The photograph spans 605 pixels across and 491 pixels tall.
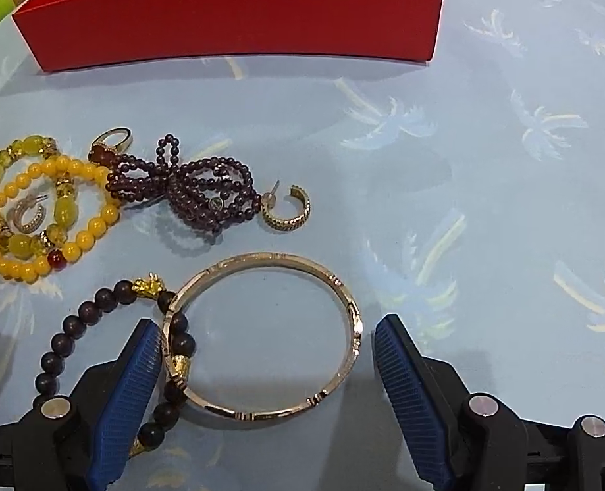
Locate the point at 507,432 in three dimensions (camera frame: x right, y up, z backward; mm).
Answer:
(41, -37, -68)

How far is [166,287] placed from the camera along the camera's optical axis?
13.8cm

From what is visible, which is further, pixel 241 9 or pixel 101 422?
pixel 241 9

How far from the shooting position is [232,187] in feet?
0.506

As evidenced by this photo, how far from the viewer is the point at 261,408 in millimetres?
117

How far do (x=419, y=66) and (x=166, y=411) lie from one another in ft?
0.620

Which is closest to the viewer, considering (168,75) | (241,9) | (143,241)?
(143,241)

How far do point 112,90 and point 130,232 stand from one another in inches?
3.83

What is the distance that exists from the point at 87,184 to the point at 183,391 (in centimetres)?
10.4

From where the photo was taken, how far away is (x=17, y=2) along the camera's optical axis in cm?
29.0

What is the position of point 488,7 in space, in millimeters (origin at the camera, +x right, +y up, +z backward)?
(130, 157, -221)

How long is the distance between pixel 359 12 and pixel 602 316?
16.6 cm

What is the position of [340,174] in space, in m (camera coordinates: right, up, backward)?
(0.015, 0.027, -0.157)

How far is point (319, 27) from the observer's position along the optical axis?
0.177m

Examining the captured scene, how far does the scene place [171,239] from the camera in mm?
147

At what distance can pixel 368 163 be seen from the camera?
15.9cm

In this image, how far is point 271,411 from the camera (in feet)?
0.376

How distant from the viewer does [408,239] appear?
0.464 feet

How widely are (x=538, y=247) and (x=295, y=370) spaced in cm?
9.9

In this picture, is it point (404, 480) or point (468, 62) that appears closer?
point (404, 480)

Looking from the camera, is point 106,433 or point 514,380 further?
point 514,380

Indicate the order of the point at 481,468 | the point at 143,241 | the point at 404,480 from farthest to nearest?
the point at 143,241 → the point at 404,480 → the point at 481,468

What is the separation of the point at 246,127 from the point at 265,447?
0.128m
